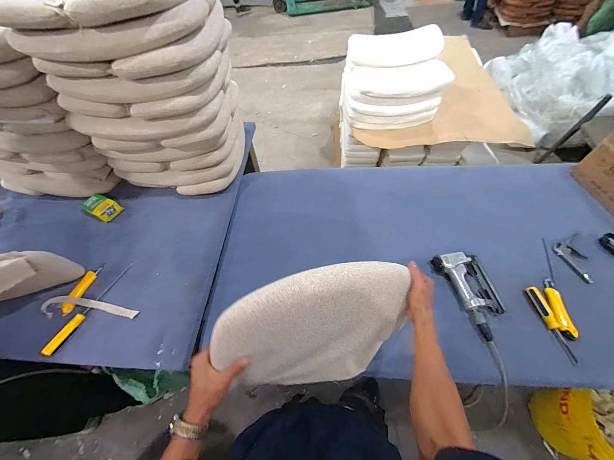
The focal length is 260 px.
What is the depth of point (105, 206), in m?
0.97
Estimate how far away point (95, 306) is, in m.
0.77
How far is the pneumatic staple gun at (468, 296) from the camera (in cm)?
76.6
